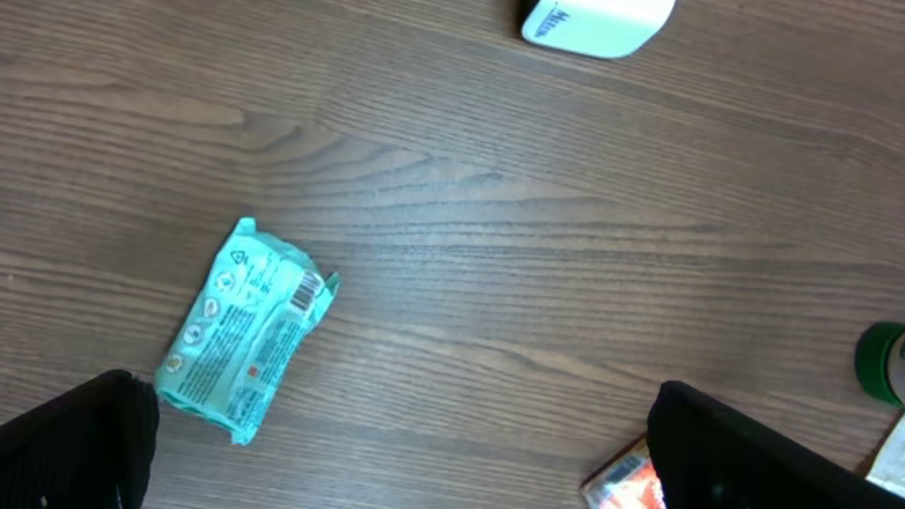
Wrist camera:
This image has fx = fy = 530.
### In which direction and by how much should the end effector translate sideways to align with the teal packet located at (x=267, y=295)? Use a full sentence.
The lateral move that lines the hand up with the teal packet located at (x=267, y=295) is 8 cm left.

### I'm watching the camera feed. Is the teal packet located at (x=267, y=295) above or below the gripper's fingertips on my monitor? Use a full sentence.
In the image, the teal packet located at (x=267, y=295) is above the gripper's fingertips.

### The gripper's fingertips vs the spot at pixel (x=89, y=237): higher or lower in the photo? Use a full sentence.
In the photo, the gripper's fingertips appear lower than the spot at pixel (x=89, y=237).

